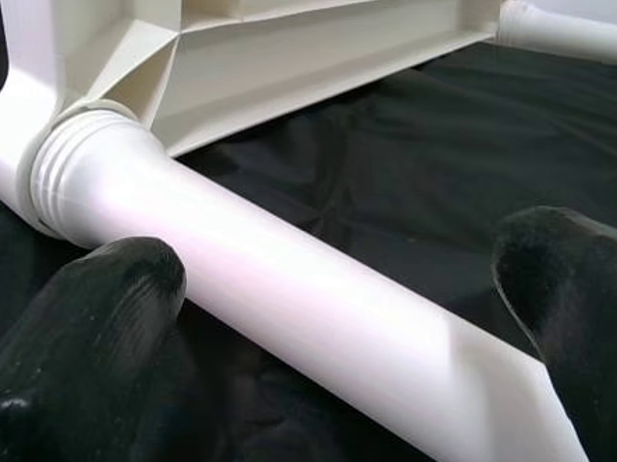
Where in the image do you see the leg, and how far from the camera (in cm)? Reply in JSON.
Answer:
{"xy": [304, 308], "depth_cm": 14.1}

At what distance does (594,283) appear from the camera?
0.074m

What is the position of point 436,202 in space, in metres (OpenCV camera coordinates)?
(0.063, -0.014, 0.278)

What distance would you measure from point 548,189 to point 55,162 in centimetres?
25.3

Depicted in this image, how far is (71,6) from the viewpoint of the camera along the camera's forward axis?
185 mm

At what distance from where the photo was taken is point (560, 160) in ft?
1.143

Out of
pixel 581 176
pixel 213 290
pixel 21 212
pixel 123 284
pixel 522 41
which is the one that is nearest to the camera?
pixel 123 284

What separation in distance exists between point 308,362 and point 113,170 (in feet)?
0.286

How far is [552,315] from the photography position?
0.281ft

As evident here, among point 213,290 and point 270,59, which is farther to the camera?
point 270,59

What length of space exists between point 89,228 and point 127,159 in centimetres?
2.5

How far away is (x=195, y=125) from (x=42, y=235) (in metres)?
0.084

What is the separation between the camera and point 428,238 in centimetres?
25.0

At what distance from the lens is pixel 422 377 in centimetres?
12.8

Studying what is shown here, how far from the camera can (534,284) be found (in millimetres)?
91

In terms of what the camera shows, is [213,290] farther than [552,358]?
Yes

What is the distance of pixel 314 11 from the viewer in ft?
0.969

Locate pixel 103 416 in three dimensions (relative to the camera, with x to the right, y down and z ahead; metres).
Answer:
(-0.025, 0.023, 0.069)
